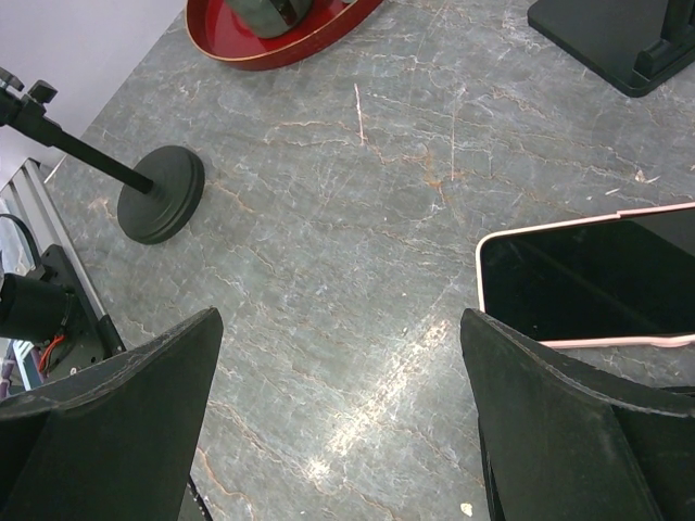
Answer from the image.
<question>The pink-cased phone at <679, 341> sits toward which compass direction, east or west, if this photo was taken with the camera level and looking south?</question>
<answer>west</answer>
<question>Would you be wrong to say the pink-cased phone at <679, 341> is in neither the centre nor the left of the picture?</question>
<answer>no</answer>
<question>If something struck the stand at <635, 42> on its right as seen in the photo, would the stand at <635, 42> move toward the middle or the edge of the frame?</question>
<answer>the middle</answer>
